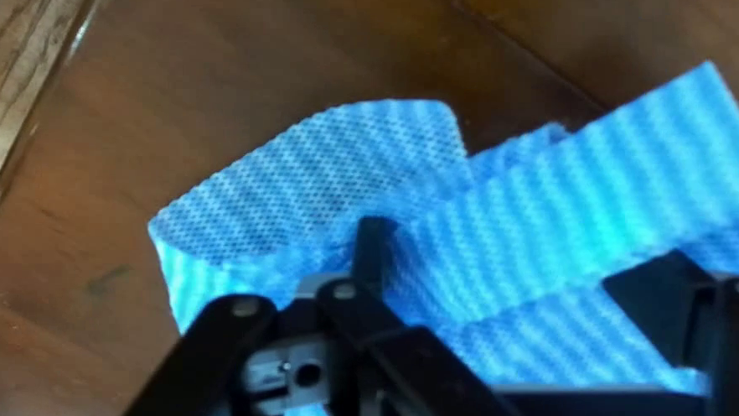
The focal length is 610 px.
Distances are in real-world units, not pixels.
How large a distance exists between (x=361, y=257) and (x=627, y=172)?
0.196 ft

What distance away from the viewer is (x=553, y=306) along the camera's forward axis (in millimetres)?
155

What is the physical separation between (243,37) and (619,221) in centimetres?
9.6

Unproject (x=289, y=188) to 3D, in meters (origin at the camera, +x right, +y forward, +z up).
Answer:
(-0.020, 0.154, 0.005)

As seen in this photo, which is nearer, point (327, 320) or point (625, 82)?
point (327, 320)

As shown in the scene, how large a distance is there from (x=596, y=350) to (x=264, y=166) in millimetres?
97

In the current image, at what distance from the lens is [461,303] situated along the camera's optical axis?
14.5cm

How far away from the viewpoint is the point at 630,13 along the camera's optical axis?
0.140 metres

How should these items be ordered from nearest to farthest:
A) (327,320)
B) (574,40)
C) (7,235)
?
(327,320) < (574,40) < (7,235)

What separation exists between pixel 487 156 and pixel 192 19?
7.8cm

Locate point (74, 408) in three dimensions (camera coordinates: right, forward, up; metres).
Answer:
(-0.092, 0.198, -0.062)

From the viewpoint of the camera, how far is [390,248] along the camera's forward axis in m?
0.149

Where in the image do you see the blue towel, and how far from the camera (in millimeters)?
(559, 235), 135 millimeters

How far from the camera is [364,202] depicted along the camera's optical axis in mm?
152

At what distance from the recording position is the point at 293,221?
0.154 metres

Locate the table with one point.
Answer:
(225,84)

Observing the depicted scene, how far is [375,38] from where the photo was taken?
0.145 meters

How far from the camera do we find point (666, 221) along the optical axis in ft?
0.409

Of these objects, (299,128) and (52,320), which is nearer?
(299,128)
